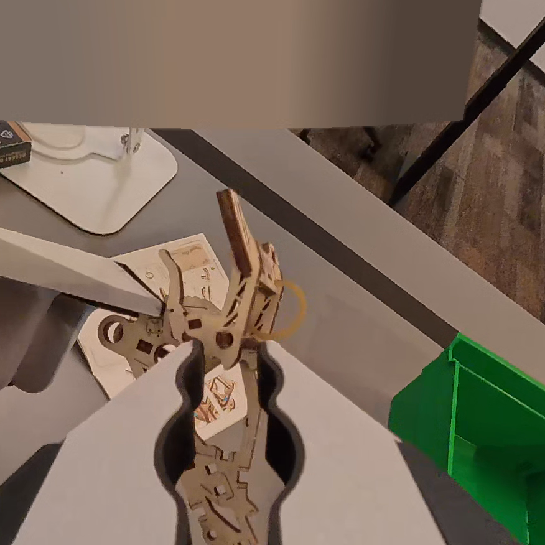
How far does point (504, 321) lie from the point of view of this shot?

About 72.5 cm.

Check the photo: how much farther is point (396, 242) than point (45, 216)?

By about 26.0 cm.

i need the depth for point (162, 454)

Maybe 8.6 cm.

